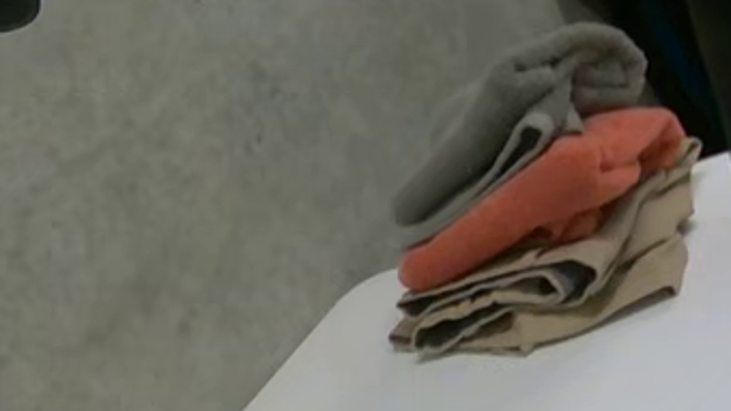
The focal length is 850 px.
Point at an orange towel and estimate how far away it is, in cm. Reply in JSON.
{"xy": [555, 196], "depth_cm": 58.6}
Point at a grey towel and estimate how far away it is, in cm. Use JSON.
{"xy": [583, 67], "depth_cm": 64.2}
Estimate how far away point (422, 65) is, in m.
1.296
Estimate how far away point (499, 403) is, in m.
0.578
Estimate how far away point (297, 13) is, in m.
1.121
